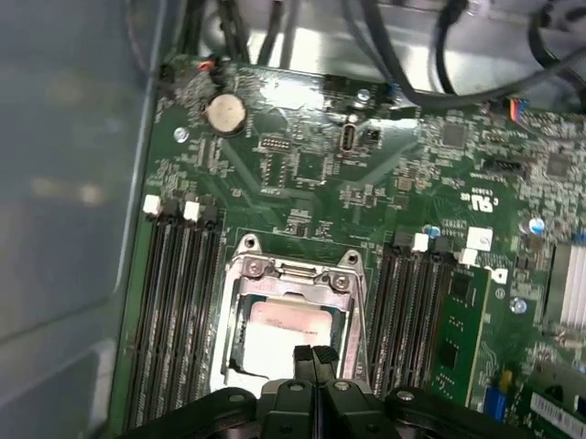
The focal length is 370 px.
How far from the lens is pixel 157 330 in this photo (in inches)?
7.69

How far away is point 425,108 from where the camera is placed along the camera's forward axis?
0.195m

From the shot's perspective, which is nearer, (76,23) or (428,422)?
(428,422)

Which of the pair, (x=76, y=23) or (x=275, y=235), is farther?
(x=275, y=235)

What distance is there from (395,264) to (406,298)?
19 mm

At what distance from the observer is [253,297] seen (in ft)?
0.624

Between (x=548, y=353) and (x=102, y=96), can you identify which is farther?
(x=548, y=353)

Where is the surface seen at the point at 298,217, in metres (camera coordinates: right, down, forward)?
(0.004, -0.003, 0.196)

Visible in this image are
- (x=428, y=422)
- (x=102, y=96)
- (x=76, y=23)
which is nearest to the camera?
(x=428, y=422)

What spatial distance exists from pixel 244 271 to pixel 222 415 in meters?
0.098

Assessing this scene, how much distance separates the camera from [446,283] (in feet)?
0.617

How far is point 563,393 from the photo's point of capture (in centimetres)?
15.5

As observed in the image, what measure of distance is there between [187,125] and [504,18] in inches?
7.57

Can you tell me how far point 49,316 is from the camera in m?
0.140

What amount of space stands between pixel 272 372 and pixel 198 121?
0.140 meters

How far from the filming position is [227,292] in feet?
0.638

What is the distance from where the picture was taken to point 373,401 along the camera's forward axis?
0.339ft

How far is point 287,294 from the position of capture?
18.9cm

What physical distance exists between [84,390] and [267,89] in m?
0.182

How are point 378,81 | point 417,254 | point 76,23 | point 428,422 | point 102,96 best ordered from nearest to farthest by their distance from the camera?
point 428,422, point 76,23, point 102,96, point 417,254, point 378,81

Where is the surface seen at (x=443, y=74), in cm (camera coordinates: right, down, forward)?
(8.5, -8.3, 20.0)

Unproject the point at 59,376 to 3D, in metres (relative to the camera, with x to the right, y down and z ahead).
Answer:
(-0.099, 0.065, 0.153)

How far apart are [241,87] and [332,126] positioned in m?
0.054
